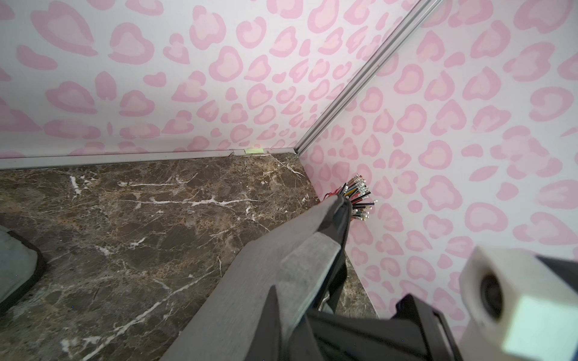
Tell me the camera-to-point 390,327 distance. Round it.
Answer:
0.13 meters
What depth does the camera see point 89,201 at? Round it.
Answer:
0.38 meters
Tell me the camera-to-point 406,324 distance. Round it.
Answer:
0.13 meters
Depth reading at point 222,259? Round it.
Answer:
0.46 meters
